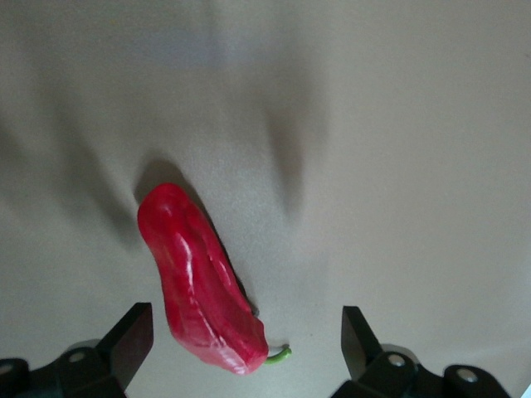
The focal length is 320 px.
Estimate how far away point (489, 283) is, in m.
0.269
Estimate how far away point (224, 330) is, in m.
0.169
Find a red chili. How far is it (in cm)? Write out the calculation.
Pixel: (211, 319)
Edge pixels: (164, 300), (229, 266)
Apparent size = sqrt((229 - 164)^2 + (300 - 266)^2) = 73 px
True size ≈ 3.7 cm
Distance = focal length * true size / apparent size = 320 * 3.7 / 73 = 16.2 cm
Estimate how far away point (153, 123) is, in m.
0.141
